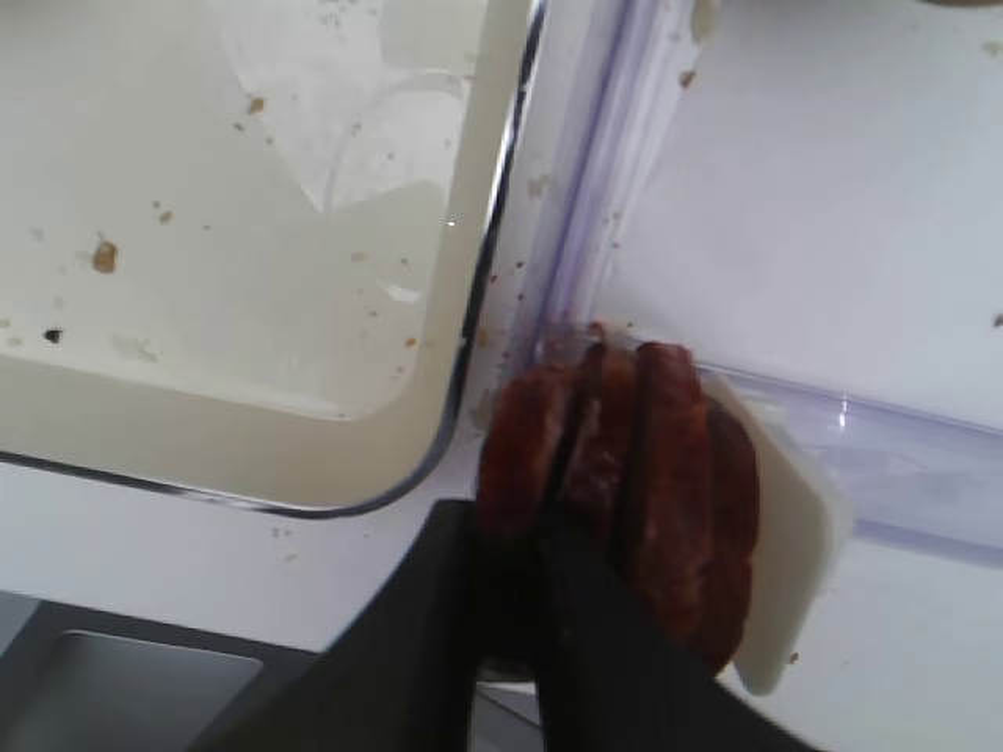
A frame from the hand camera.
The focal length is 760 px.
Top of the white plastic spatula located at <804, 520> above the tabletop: 0.065 m.
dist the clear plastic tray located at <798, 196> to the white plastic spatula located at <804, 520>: 0.073 m.
